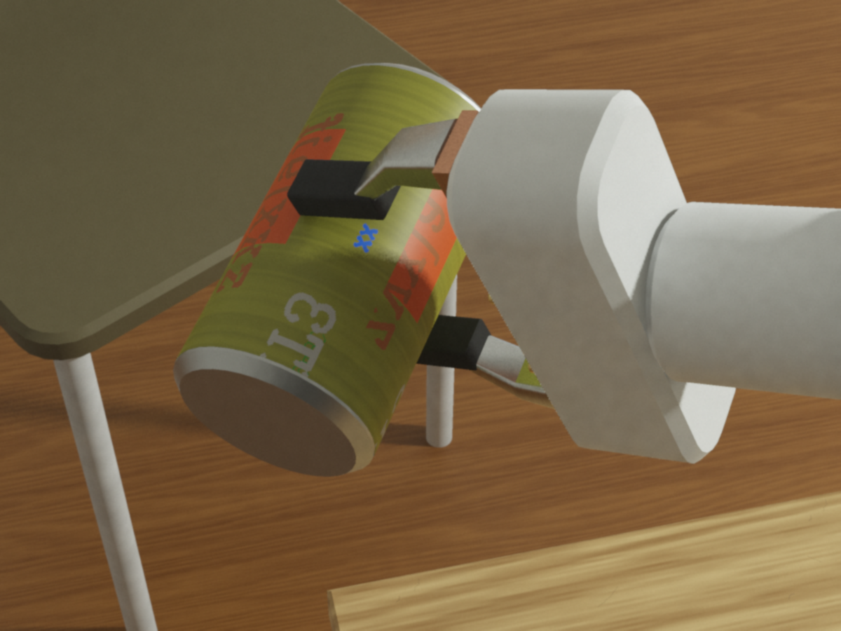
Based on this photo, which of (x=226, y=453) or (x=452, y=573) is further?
(x=226, y=453)

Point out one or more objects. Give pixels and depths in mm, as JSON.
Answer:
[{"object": "can", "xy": [328, 293], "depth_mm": 439}]

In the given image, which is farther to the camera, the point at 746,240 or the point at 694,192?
the point at 694,192

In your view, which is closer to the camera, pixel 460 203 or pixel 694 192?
pixel 460 203

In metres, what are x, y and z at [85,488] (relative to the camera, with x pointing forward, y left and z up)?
(1.587, 0.352, -0.181)

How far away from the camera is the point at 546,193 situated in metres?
0.38

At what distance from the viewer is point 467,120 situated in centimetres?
40.8

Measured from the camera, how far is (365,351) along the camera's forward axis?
0.44m

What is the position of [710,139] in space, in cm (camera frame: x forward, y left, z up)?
(196.2, -37.7, 22.8)

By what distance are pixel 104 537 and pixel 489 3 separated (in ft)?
3.68

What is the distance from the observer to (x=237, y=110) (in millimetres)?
1290

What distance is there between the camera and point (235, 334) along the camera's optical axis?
43.3 centimetres

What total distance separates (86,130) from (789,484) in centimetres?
81.5

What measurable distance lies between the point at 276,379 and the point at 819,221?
0.15 metres

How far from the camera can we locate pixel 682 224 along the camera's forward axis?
0.41 meters

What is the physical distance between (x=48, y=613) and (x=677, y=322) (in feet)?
3.96

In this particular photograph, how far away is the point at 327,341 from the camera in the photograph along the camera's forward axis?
433mm

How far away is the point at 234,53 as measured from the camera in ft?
4.40
